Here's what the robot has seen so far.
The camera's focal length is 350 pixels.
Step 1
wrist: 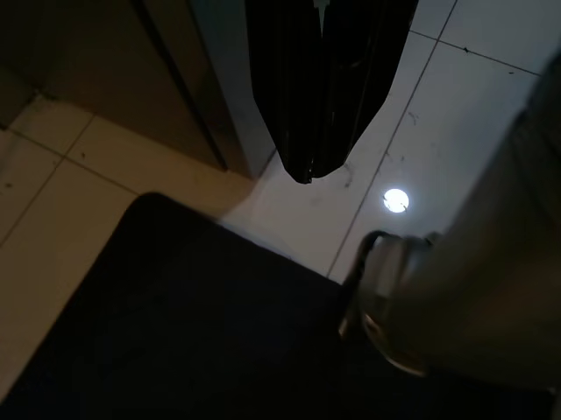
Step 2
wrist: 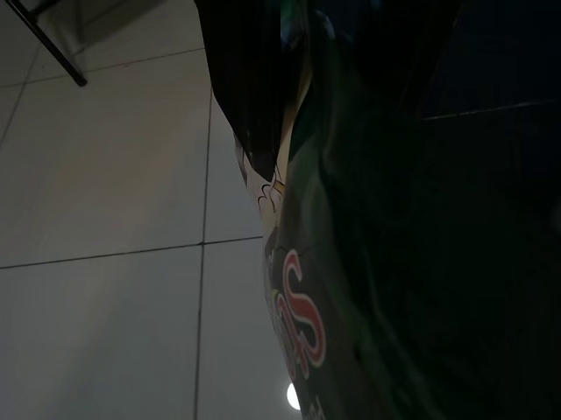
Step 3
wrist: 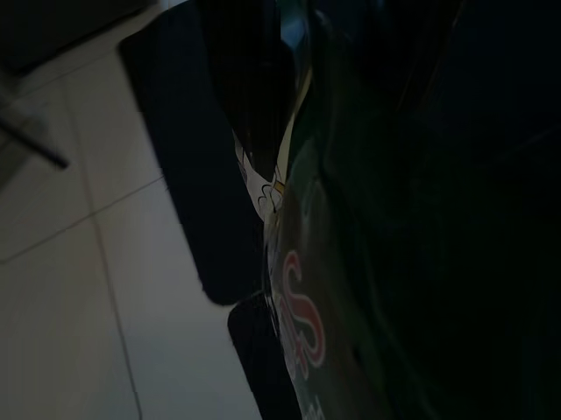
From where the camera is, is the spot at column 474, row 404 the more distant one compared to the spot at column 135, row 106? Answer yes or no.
no

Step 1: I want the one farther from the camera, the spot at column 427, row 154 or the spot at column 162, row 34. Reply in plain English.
That would be the spot at column 427, row 154.

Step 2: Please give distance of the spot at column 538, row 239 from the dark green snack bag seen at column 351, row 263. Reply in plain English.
Estimated: 3.3 cm.

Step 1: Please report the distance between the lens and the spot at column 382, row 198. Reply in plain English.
Around 70.0 cm.

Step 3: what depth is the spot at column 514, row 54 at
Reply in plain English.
I'd say 6.8 cm.

